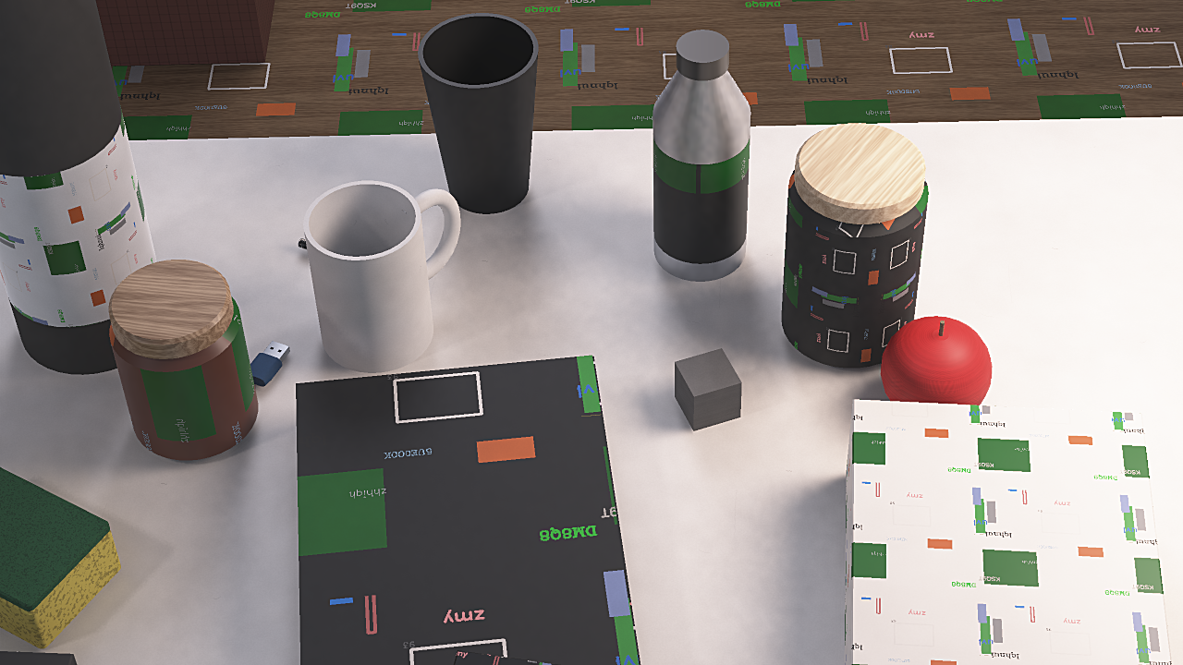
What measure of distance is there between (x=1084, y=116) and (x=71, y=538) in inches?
61.52

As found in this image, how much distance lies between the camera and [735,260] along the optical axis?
1.311 metres

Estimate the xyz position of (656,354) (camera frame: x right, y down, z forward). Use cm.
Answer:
(3.8, 1.3, 127.0)

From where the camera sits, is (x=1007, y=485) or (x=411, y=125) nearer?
(x=1007, y=485)

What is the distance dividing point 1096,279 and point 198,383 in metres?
0.538

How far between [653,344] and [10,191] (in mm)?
376

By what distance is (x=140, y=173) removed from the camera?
1.394 metres

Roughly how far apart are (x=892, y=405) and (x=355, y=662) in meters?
0.314

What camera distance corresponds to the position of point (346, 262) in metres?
1.202

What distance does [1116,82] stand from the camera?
8.052 feet

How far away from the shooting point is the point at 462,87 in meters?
1.273

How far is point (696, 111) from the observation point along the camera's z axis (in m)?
1.227

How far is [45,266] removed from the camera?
1207 millimetres

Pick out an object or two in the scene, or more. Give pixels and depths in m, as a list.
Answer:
- bottle [701, 163]: 1.244 m
- jar [852, 243]: 1.179 m

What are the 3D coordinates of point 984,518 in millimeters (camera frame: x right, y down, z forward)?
(200, 95, 1097)

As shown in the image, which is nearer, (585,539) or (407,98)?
(585,539)

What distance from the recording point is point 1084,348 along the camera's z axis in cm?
126.4

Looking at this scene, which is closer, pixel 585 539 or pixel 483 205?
pixel 585 539
